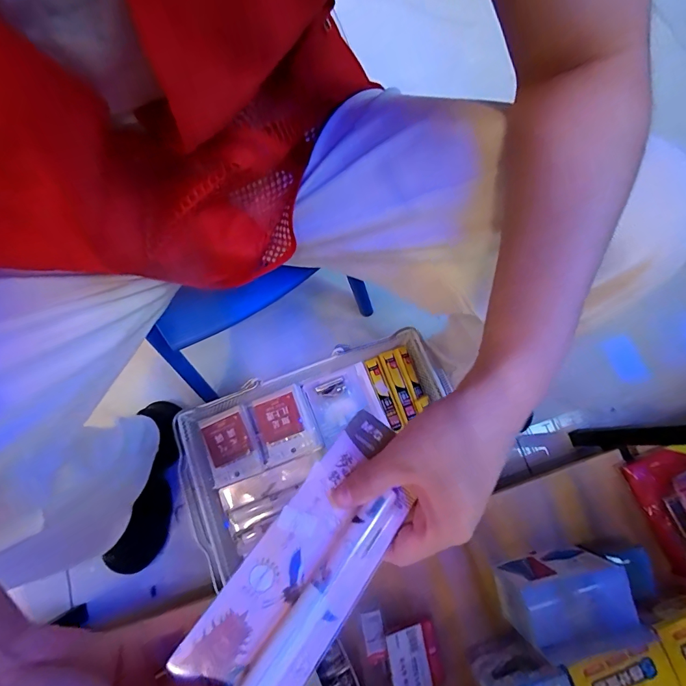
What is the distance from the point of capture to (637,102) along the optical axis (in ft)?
0.74

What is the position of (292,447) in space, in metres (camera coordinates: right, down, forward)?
(-0.072, 0.147, 0.554)

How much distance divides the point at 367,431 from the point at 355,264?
202 millimetres

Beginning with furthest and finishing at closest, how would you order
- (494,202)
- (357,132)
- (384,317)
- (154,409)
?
(384,317), (154,409), (357,132), (494,202)

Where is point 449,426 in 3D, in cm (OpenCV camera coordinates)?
(5.5, 4.3, 20.3)

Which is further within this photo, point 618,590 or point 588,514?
point 588,514

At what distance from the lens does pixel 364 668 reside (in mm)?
500

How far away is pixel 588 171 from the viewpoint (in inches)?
8.74

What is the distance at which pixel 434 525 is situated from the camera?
0.688 feet

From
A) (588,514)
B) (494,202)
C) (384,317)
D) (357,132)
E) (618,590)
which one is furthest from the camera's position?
(384,317)

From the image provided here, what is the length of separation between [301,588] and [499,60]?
0.35 m

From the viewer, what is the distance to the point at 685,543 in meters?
0.53

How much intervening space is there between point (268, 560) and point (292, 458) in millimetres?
337

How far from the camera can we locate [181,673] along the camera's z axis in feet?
0.62

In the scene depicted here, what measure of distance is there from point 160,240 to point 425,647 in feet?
1.86

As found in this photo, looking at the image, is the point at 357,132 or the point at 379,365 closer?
the point at 357,132

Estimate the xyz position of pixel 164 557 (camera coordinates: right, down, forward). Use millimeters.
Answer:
(-294, 352, 648)

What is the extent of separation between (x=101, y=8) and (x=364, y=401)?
50.3cm

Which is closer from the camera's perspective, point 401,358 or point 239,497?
point 239,497

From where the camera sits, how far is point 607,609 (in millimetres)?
447

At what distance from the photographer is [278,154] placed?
31.2 cm

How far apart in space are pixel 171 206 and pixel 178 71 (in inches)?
4.85

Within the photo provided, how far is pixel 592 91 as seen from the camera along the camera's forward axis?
22.1cm
